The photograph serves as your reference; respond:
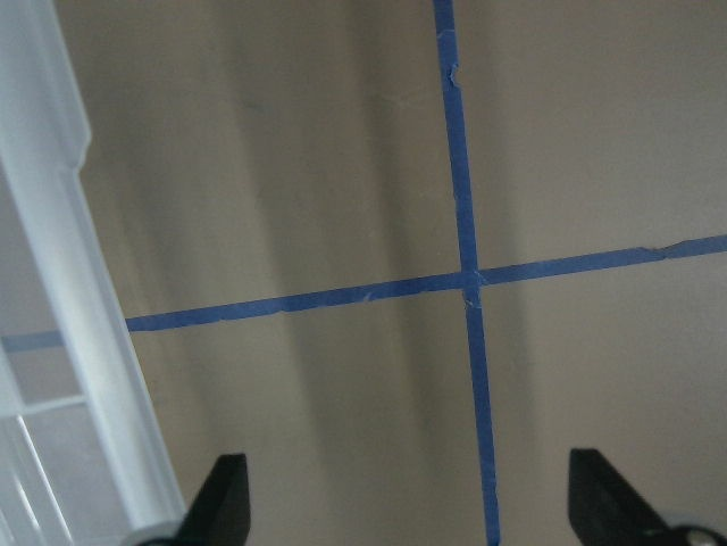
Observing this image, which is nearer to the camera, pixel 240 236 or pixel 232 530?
pixel 232 530

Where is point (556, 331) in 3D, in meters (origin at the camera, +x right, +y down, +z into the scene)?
(0.114, 0.038, 0.323)

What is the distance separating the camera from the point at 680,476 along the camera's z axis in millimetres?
353

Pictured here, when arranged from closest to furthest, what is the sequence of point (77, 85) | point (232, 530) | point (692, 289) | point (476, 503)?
point (232, 530), point (77, 85), point (692, 289), point (476, 503)

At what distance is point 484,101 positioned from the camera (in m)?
0.287

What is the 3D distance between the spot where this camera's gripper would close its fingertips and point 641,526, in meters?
0.068

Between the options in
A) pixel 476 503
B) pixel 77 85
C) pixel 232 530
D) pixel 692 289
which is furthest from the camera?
pixel 476 503

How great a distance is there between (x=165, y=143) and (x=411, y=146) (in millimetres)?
136

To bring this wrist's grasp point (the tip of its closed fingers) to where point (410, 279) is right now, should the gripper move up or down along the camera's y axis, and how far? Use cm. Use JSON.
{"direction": "up", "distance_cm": 5.4}

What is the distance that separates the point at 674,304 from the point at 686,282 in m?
0.015

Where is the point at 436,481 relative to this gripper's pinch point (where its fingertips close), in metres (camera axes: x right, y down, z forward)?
(0.033, 0.082, 0.191)

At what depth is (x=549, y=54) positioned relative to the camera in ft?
0.921

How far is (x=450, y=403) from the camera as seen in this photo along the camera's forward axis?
335 millimetres

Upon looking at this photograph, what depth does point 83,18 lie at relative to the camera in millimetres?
272

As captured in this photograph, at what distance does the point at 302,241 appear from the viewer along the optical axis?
1.004ft

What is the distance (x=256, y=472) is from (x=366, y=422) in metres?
0.081

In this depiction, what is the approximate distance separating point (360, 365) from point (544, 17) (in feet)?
0.728

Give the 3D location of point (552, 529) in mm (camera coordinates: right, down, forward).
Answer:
(126, 180, 363)

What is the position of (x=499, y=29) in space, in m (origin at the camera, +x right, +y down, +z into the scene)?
(0.068, -0.127, 0.277)

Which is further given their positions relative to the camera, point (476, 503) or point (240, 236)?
point (476, 503)

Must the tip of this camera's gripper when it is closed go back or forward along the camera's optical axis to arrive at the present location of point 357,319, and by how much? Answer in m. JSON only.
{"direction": "forward", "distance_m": 0.159}

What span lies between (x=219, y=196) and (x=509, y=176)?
0.540 feet

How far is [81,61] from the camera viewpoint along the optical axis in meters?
0.278

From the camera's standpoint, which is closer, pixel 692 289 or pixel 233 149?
pixel 233 149

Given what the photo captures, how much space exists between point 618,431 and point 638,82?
21.6 cm

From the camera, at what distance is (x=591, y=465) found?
133 millimetres

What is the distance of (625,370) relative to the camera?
1.086ft
